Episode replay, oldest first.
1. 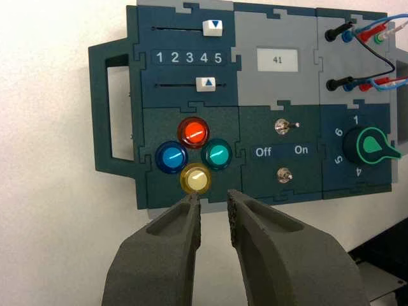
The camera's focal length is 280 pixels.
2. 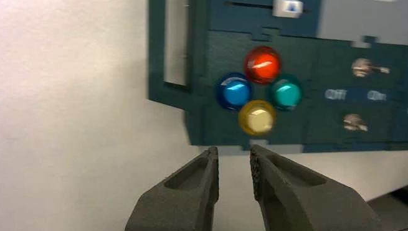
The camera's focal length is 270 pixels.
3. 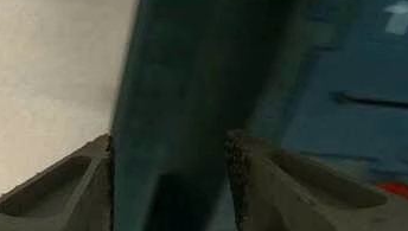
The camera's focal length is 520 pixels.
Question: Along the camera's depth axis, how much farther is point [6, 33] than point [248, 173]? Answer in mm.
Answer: 93 mm

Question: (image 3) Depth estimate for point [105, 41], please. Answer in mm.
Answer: 232 mm

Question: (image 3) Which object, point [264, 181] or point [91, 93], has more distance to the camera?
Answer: point [91, 93]

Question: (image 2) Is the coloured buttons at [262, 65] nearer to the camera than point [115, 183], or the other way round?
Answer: the coloured buttons at [262, 65]

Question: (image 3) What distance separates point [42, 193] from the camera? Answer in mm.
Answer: 98 mm

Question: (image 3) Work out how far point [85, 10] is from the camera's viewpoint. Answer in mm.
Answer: 220 mm

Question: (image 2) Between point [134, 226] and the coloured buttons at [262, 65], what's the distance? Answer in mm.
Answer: 181 mm

